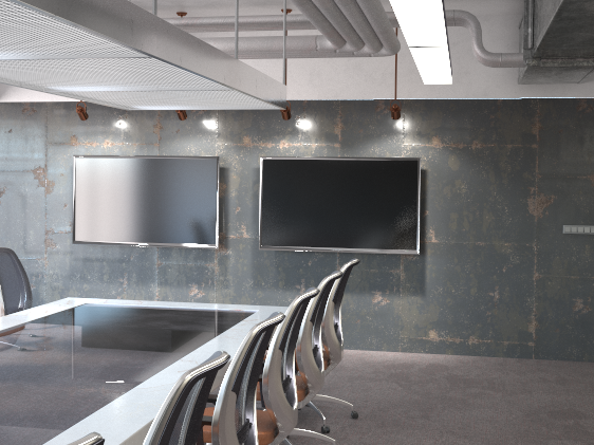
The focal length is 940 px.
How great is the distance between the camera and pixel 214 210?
380 inches

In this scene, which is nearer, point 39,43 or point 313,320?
point 39,43

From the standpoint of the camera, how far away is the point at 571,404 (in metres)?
7.44

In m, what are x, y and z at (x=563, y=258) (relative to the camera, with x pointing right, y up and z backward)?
(2.57, -0.34, -9.20)

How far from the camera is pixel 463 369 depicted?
8719 millimetres

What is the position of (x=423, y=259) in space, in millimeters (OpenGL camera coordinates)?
(1257, -367, -9441)

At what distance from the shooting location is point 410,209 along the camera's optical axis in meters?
9.32

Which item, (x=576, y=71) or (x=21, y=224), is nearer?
(x=576, y=71)

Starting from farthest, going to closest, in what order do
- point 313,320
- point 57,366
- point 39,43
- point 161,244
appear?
1. point 161,244
2. point 313,320
3. point 57,366
4. point 39,43

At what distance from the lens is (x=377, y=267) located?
9.52 m

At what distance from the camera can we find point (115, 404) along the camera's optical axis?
400cm

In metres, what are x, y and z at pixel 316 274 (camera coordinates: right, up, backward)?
(0.20, -0.53, -9.63)

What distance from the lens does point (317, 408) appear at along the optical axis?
6525 millimetres

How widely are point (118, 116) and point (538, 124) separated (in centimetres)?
431

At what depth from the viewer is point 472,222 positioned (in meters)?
9.34

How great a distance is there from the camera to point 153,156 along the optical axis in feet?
32.0

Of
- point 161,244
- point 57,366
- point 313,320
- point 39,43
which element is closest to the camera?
point 39,43

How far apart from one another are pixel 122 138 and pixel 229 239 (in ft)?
5.23

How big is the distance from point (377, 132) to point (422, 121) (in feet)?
1.49

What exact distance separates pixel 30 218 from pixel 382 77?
13.5 feet

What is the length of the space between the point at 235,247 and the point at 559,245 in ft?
10.6

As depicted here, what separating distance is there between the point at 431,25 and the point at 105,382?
2.28m

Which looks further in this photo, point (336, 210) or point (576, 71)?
point (336, 210)
